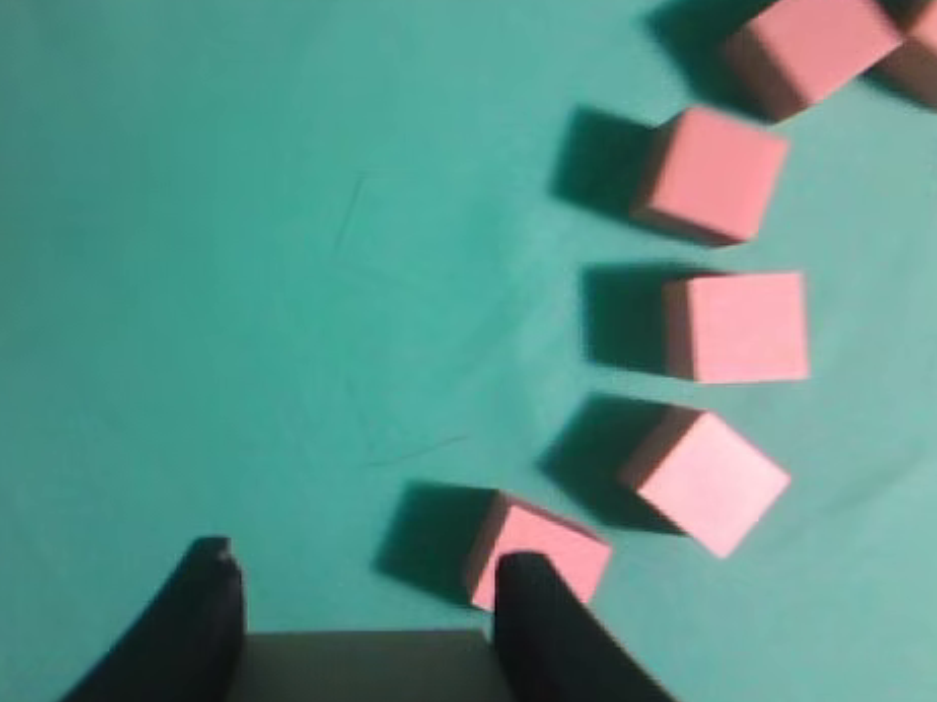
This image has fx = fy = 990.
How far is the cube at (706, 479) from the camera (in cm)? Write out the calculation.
Real size ~ 3.7 cm
Opposite edges: (651, 434), (757, 520)
Apparent size = sqrt((757 - 651)**2 + (520 - 434)**2) = 136 px
Distance = focal length * real size / apparent size = 990 * 3.7 / 136 = 26.9 cm
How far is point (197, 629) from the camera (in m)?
0.09
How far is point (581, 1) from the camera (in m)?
0.31
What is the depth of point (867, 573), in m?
0.31
